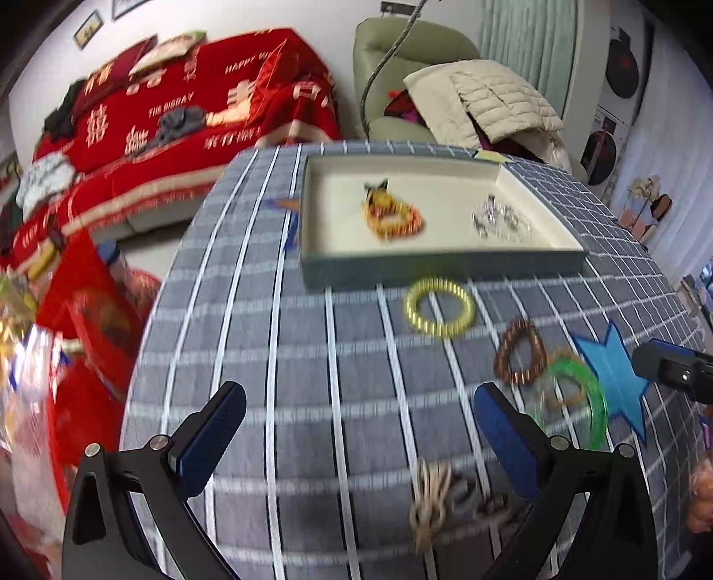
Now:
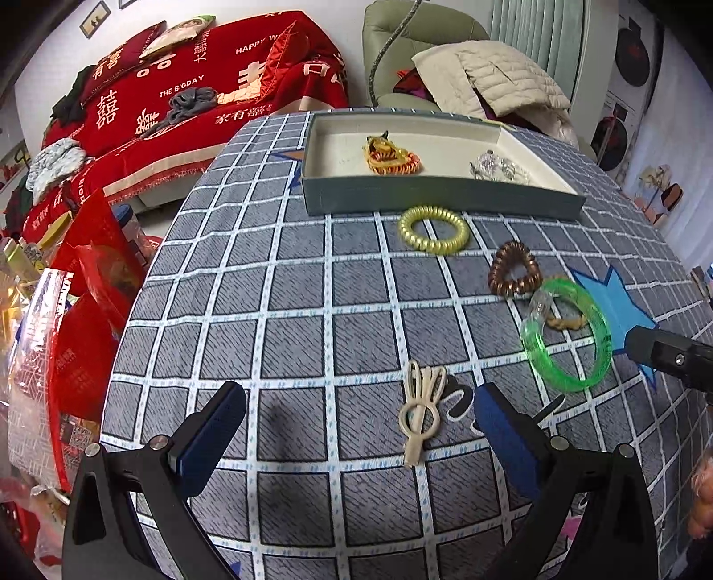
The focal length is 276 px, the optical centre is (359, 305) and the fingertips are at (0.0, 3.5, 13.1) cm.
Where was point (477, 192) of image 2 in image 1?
[484, 261]
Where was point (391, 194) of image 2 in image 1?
[395, 268]
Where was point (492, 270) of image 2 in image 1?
[498, 355]
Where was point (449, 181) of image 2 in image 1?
[456, 254]
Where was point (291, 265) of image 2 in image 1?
[293, 360]
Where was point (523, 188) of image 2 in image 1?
[529, 252]
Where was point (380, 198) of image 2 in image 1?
[383, 272]
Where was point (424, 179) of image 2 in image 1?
[430, 254]
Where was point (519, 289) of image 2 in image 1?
[525, 379]
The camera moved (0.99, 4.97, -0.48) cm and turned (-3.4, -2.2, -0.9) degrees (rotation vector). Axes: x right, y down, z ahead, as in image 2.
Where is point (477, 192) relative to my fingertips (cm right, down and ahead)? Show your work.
Same point in image 1: (484, 261)
Lens distortion: too large to triangulate
Depth ≈ 20.5 cm
Right of the camera ≈ 10.0 cm
Down from the camera ≈ -9.6 cm
From the fingertips = (right, down, depth) − fingertips = (10.0, -9.6, 20.5) − (0.0, 3.5, 13.1) = (10.0, -13.1, 7.4) cm
If I closed now, would that point be between the fingertips? no
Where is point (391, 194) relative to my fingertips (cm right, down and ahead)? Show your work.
Same point in image 1: (395, 268)
Lens distortion: too large to triangulate
Depth ≈ 20.5 cm
Right of the camera ≈ 2.5 cm
Down from the camera ≈ -8.8 cm
From the fingertips = (right, down, depth) − fingertips = (2.5, -8.8, 20.5) − (0.0, 3.5, 13.1) = (2.5, -12.3, 7.4) cm
If I closed now, would that point be between the fingertips? no
